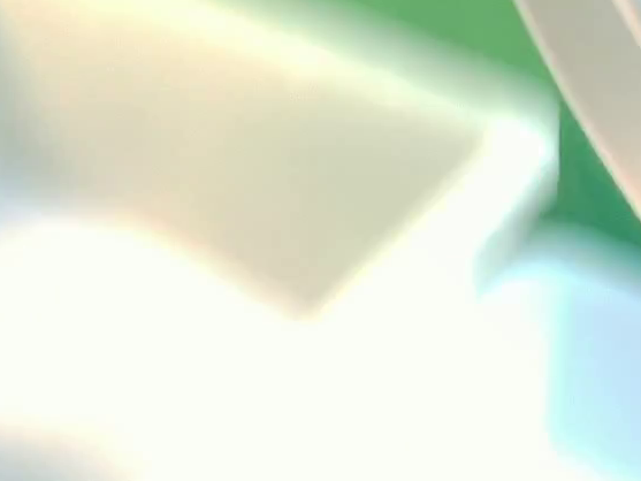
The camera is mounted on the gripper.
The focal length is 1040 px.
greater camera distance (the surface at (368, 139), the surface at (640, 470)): surface at (368, 139)
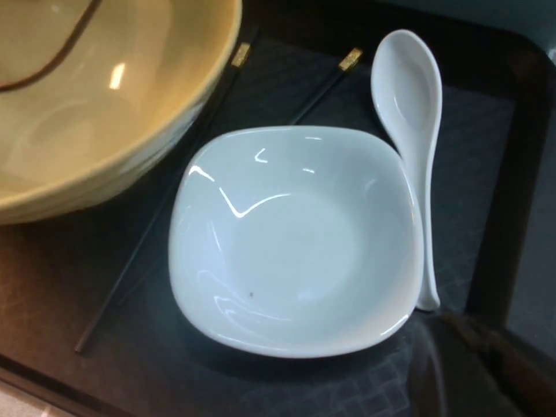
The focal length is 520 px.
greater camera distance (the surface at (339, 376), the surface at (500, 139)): surface at (500, 139)
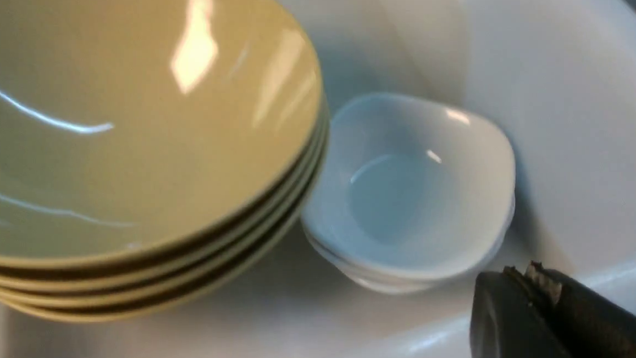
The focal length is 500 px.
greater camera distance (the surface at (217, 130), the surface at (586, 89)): surface at (217, 130)
